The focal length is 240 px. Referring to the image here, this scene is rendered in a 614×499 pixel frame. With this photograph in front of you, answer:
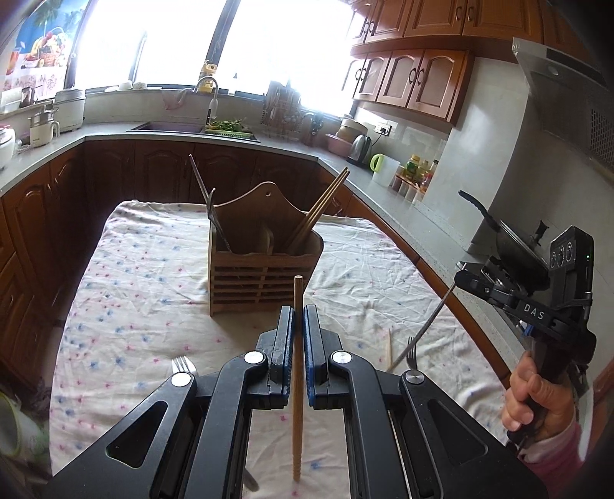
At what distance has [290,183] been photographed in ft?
4.520

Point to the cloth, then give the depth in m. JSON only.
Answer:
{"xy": [154, 307], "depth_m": 0.297}

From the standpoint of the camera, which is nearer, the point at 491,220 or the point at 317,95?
the point at 491,220

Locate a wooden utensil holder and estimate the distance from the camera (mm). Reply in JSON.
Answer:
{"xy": [265, 261], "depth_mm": 296}

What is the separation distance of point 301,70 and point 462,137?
57.20 inches

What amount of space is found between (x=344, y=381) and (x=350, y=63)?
6.897 feet

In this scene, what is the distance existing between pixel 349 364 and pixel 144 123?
1.783m

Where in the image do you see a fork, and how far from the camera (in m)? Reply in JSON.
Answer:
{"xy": [412, 361], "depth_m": 0.344}

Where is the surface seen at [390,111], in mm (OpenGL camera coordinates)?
(641, 949, -1300)

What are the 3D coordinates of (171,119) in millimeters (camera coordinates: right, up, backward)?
(-893, 950, -1342)

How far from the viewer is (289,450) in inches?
7.70

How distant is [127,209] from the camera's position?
18.02 inches

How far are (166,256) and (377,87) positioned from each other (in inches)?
59.70

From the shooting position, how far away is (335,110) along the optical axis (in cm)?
182.0

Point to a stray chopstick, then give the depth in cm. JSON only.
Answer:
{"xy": [390, 346], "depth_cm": 36.8}

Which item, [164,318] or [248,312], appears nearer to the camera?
[164,318]

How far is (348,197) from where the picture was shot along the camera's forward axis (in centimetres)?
103.2

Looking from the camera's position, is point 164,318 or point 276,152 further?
point 276,152

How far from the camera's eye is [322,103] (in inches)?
69.47

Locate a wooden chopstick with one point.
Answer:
(297,376)

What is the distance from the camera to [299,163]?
51.67 inches

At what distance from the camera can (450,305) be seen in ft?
1.708
